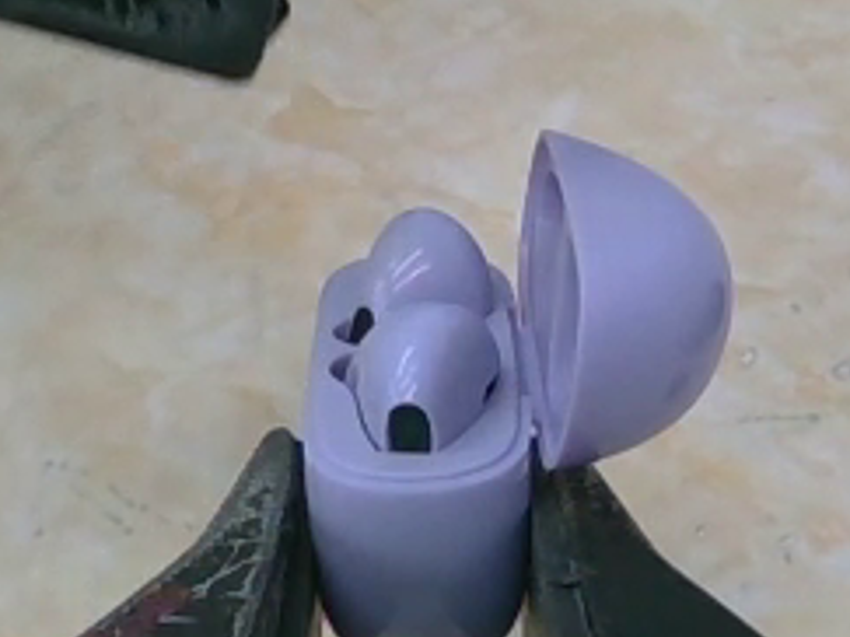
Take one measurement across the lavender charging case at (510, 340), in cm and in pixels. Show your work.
True size ≈ 4.6 cm
Edges: (320, 577), (647, 171)
Size in pixels = √((647 − 320)² + (577 − 171)²) = 521 px
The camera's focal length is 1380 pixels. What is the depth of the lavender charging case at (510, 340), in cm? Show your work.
Distance = focal length × true size / size in pixels = 1380 × 4.6 / 521 = 12.2 cm
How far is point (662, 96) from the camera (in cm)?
43.6
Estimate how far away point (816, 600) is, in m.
0.293
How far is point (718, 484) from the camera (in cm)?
31.8
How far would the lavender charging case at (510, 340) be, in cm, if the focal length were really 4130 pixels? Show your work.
Distance = focal length × true size / size in pixels = 4130 × 4.6 / 521 = 36.5 cm
